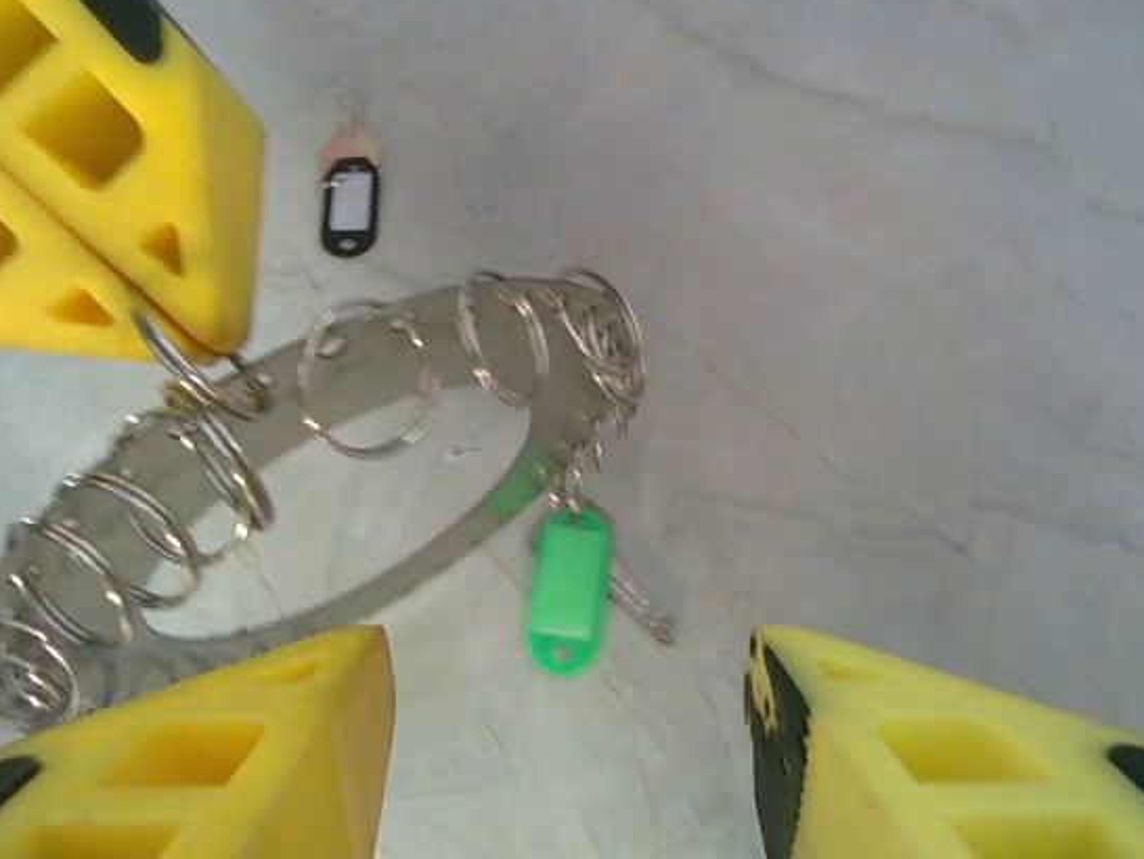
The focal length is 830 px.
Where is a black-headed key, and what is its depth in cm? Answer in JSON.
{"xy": [348, 204], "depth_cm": 32.6}
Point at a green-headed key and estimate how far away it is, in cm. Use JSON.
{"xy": [566, 587], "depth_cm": 22.2}
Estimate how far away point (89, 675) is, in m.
0.118
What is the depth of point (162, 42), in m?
0.093
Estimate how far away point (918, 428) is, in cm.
27.3
